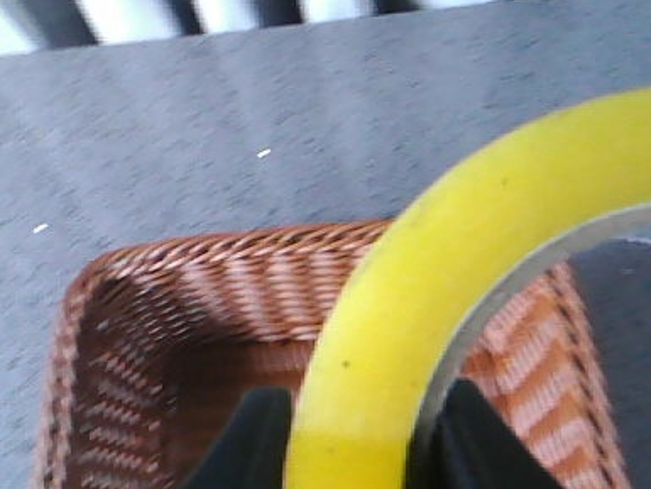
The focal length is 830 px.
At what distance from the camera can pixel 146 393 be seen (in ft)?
1.42

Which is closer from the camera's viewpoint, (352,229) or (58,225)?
(352,229)

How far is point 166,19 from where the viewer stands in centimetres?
58.9

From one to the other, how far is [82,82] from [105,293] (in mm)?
220

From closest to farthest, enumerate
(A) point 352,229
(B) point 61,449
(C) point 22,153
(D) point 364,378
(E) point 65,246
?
(D) point 364,378 → (B) point 61,449 → (A) point 352,229 → (E) point 65,246 → (C) point 22,153

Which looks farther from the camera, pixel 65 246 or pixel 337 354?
pixel 65 246

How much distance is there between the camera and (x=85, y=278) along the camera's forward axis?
1.373 feet

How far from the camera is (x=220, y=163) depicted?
52.9cm

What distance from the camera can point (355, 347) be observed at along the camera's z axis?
0.315 ft

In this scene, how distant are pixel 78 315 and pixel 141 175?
14.6cm

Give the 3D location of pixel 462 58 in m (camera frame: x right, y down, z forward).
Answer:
(0.092, -0.125, 0.549)

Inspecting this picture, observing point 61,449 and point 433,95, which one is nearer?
point 61,449

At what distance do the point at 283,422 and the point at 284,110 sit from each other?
456 mm

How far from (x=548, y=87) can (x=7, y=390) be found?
1.211 feet

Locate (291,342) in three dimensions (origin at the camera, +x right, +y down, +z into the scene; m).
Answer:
(-0.018, 0.052, 0.444)

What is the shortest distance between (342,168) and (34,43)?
0.25 m

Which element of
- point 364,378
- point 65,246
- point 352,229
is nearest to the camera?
point 364,378

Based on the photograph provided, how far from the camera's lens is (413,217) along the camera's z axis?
0.10 metres

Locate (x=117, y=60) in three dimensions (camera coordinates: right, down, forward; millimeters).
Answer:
(-145, -129, 589)

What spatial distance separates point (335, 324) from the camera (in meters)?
0.10

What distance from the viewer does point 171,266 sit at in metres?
0.42

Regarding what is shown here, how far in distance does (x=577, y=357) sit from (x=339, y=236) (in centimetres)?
12.7

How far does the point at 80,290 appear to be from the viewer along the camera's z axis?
0.42 meters
